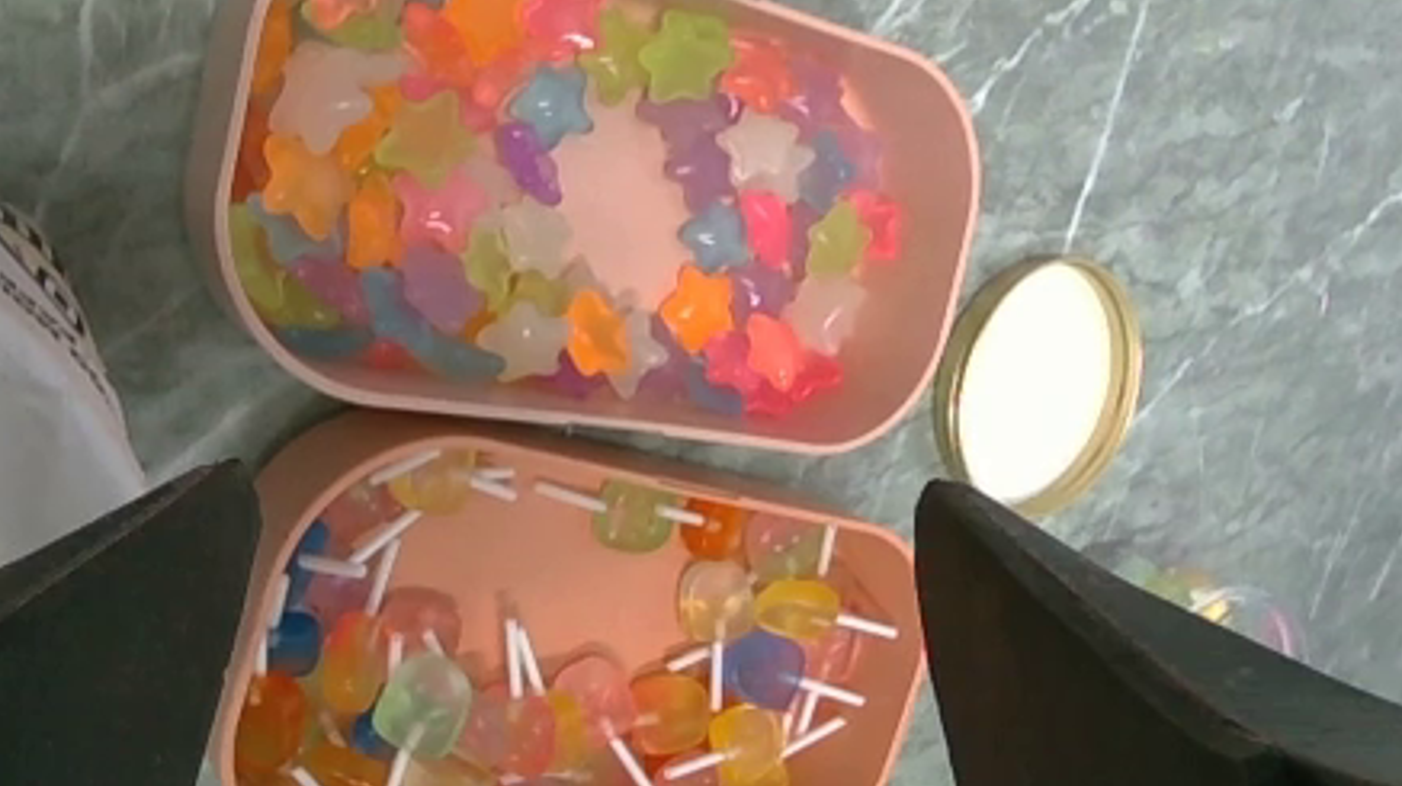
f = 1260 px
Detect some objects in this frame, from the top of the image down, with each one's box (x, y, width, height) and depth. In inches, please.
- opaque star bead: [581, 6, 73, 100]; 11.7 in
- opaque star bead: [638, 10, 97, 93]; 11.9 in
- opaque star bead: [507, 67, 87, 84]; 11.4 in
- opaque star bead: [375, 93, 100, 93]; 10.6 in
- opaque star bead: [719, 112, 96, 90]; 12.5 in
- opaque star bead: [263, 135, 87, 102]; 9.8 in
- opaque star bead: [680, 202, 68, 71]; 12.6 in
- round gold lid: [934, 257, 208, 260]; 16.3 in
- opaque star bead: [661, 263, 70, 90]; 12.7 in
- opaque star bead: [565, 289, 64, 86]; 11.8 in
- opaque star bead: [475, 302, 93, 80]; 11.3 in

